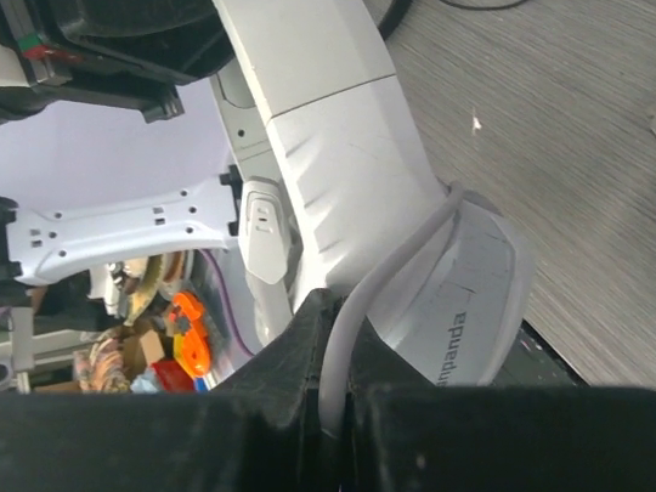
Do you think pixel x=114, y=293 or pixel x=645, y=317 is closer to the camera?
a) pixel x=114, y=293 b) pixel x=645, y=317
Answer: b) pixel x=645, y=317
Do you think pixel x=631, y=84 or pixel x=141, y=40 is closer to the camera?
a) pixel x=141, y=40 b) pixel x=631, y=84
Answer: a) pixel x=141, y=40
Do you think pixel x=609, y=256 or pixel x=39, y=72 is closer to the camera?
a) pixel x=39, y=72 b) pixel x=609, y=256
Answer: a) pixel x=39, y=72
